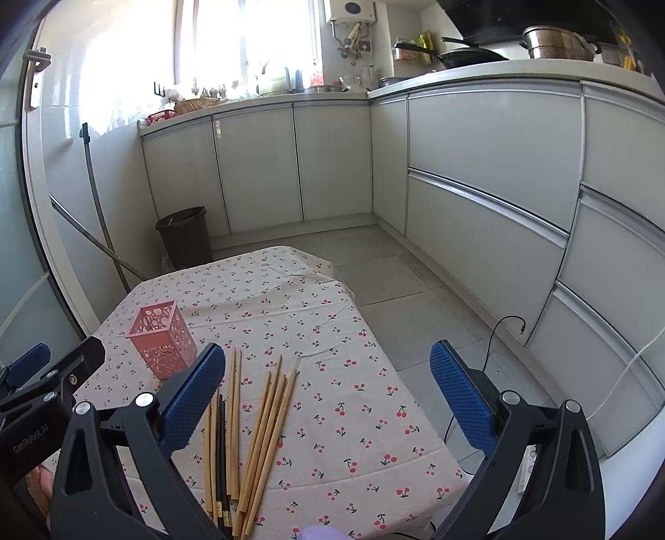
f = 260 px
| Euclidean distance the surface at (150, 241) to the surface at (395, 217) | 119.9 centimeters |
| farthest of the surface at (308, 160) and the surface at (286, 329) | The surface at (308, 160) |
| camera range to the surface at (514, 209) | 49.2 centimeters |
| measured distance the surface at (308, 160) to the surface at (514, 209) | 99.1 centimeters |
